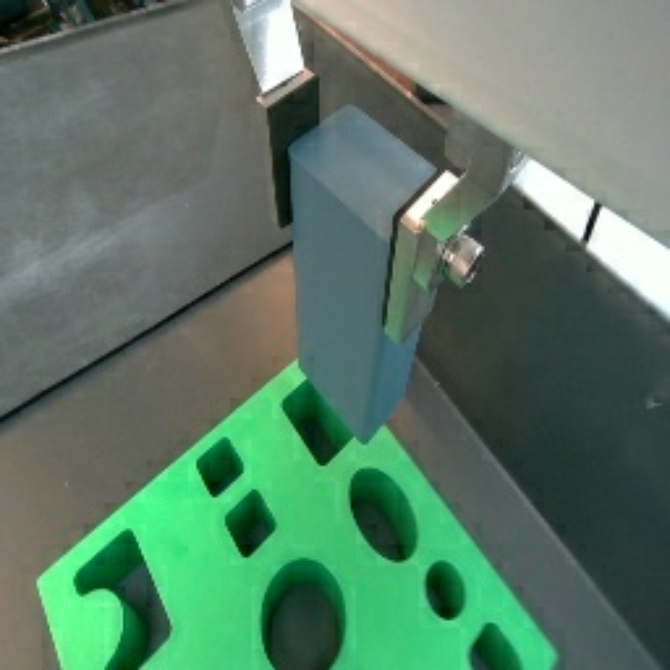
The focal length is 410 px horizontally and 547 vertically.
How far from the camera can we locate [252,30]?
0.117 meters

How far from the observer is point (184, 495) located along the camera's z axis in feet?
0.917

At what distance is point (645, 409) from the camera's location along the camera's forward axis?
26.7 centimetres

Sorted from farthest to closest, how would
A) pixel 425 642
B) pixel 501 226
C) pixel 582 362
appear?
pixel 501 226
pixel 582 362
pixel 425 642

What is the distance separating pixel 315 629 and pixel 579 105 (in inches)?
11.50

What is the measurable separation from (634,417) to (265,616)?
26.5 cm

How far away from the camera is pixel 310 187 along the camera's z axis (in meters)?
0.133

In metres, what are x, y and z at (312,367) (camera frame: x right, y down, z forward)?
(-0.007, 0.012, 0.195)

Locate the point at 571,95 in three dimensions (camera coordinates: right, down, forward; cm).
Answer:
(3.9, -2.8, 6.4)

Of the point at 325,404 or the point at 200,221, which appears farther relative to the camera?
the point at 200,221

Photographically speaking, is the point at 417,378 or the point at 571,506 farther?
the point at 417,378

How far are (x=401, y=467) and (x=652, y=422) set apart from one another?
0.165m

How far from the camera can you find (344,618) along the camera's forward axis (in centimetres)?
25.8

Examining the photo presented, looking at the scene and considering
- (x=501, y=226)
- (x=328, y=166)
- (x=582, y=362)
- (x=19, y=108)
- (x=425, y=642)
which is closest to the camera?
(x=328, y=166)

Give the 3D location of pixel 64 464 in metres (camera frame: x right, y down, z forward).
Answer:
(-0.218, 0.081, 0.335)

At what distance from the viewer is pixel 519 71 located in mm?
67

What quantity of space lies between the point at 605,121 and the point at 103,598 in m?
0.296

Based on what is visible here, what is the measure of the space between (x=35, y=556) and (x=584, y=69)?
0.384 metres

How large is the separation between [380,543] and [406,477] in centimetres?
5.2

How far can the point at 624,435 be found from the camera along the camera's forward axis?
0.279 m

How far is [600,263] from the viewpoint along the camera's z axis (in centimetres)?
27.0

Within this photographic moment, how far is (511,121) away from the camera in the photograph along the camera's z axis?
0.234 feet
